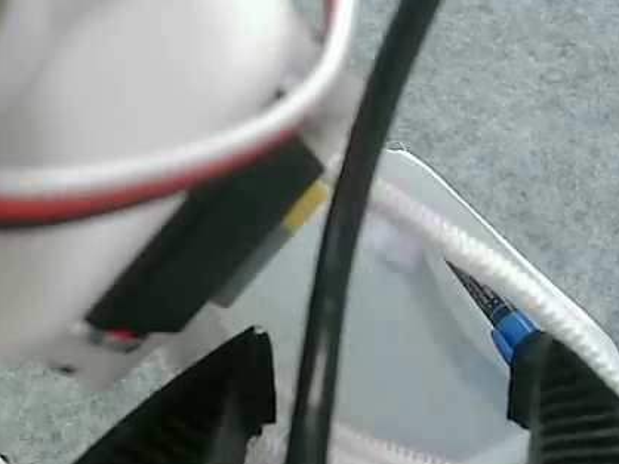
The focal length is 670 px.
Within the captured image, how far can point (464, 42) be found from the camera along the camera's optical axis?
0.327 m

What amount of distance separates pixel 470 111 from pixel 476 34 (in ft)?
0.135

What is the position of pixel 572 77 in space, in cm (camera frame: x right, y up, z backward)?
(12.5, 7.3, -32.2)

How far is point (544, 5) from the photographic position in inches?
13.13

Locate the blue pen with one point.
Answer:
[501, 319]

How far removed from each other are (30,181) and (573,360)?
0.090 m

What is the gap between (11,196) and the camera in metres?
0.083

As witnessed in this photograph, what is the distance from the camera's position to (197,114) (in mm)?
88

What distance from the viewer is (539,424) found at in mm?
98

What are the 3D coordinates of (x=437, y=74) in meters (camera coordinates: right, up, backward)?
(0.061, 0.074, -0.322)

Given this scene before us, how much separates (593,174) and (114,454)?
27.0cm

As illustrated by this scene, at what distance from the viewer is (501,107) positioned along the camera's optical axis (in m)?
0.316

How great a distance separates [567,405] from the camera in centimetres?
10.2

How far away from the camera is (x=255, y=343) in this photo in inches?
4.86

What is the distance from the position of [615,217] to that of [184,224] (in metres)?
0.257

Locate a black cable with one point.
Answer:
(342, 289)
